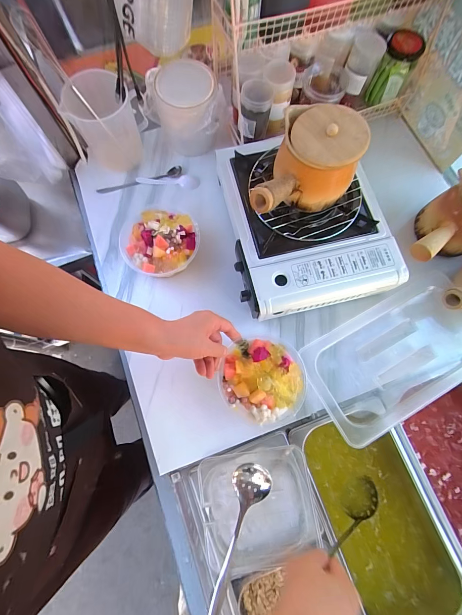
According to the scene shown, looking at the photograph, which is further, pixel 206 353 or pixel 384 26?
pixel 384 26

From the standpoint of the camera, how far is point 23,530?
0.209m

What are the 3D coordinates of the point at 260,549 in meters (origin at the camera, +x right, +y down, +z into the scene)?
(0.046, 0.384, 0.449)

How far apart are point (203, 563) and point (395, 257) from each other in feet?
1.899

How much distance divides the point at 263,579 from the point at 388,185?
84.0cm

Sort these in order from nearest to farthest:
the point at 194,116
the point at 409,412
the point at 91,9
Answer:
the point at 409,412
the point at 194,116
the point at 91,9

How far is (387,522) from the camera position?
0.479 metres

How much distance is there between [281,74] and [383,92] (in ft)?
0.904

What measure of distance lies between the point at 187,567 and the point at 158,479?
0.428 feet

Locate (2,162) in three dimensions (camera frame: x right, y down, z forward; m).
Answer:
(-0.368, -0.233, 0.457)

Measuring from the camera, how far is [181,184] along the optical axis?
24.20 inches

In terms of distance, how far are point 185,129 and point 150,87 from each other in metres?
0.095

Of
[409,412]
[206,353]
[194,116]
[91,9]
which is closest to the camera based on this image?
[206,353]

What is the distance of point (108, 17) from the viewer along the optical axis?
62.3cm

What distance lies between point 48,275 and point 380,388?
1.729ft

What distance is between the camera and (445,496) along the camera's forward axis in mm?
483

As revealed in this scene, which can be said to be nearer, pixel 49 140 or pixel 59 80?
pixel 59 80

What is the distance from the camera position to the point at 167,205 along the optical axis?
24.71 inches

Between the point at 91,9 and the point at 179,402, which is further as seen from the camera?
the point at 91,9

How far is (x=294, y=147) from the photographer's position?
0.391m

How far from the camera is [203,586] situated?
1.402 ft

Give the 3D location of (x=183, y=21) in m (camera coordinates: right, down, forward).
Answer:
(-0.067, -0.402, 0.398)

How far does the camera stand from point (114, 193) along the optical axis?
60.5 centimetres
